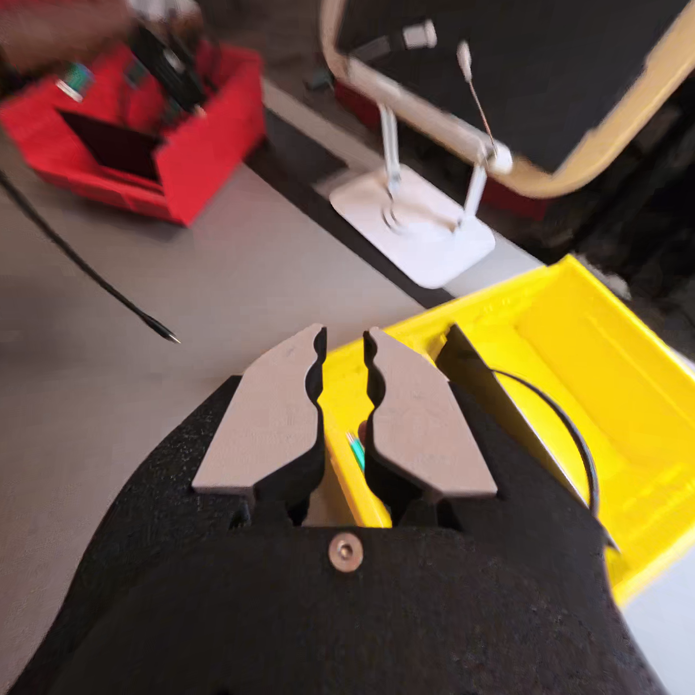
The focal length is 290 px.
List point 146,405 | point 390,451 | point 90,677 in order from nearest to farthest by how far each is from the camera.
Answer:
1. point 90,677
2. point 390,451
3. point 146,405

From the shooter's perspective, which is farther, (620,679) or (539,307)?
(539,307)

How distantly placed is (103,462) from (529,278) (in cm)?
44.3

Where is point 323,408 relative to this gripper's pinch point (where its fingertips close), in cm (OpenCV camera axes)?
(-2.0, 6.2, 11.4)

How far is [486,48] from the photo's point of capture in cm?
24.8

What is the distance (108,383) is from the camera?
0.312m

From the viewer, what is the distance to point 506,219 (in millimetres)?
1543

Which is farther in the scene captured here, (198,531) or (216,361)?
(216,361)

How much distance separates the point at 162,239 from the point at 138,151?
0.408 ft

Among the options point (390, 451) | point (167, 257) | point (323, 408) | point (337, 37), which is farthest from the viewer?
point (167, 257)

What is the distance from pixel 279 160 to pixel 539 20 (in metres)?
0.390

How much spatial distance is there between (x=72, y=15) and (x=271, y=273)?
2.331 ft

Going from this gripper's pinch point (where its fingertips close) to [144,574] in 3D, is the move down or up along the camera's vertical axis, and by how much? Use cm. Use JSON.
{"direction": "down", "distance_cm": 4.6}

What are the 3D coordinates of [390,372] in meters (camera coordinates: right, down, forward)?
(0.014, 0.008, 0.099)

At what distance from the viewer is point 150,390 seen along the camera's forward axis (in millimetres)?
311

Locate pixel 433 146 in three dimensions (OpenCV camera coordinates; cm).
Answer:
(52.8, -124.0, 179.8)

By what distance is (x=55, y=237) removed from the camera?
0.279 metres

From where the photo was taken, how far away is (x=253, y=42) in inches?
91.67

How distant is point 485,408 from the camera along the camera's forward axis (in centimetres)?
27.6

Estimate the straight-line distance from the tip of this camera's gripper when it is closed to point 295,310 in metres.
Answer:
0.237

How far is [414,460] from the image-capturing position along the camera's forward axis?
69mm

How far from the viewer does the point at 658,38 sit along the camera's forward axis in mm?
193

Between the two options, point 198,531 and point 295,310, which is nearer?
point 198,531

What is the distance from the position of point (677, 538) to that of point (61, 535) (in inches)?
18.10

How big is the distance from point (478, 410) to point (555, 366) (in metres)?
0.329

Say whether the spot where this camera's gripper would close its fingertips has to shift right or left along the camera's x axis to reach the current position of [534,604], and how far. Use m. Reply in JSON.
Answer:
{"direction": "right", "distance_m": 0.029}

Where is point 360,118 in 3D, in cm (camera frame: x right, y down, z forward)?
(8.3, -147.3, 188.0)
